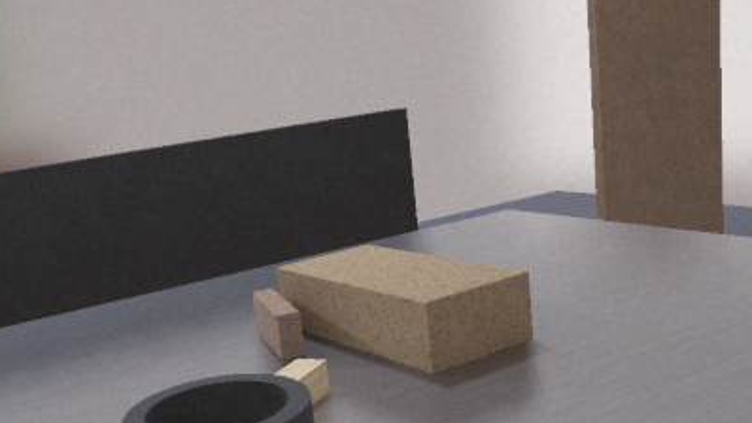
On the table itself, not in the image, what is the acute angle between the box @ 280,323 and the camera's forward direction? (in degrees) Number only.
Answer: 18
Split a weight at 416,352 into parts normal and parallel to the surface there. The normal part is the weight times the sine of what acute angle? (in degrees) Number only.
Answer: 0
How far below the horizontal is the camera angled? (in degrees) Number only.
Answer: 9
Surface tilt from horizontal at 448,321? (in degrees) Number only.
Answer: 90
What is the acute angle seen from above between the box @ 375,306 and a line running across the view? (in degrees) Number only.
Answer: 54
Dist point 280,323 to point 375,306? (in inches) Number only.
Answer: 3
